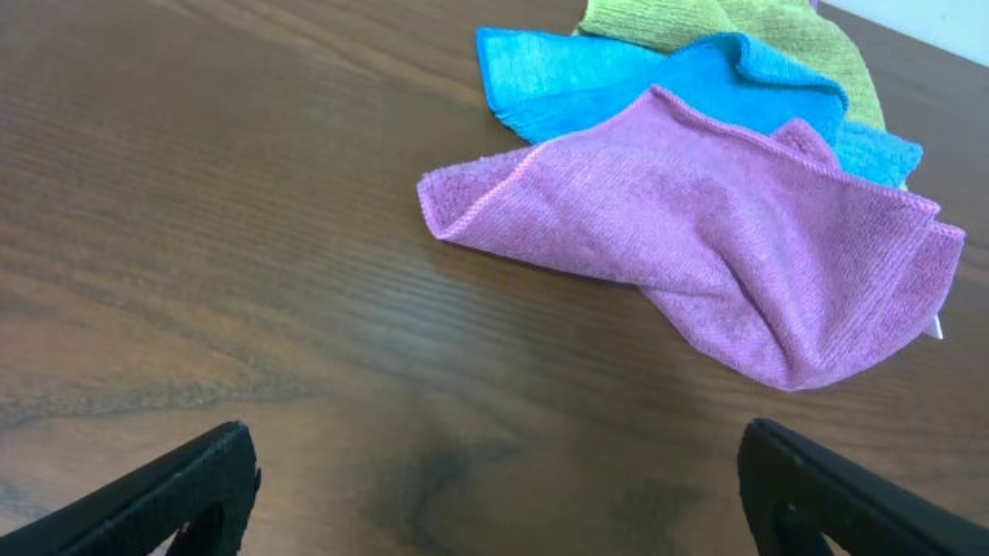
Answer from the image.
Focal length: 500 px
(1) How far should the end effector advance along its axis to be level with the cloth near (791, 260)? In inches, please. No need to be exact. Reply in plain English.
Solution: Moving straight along its axis, the tool tip reaches the level of the cloth near (791, 260) after 6 in.
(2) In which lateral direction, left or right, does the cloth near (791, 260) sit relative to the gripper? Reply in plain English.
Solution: The cloth near (791, 260) lies to the gripper's right.
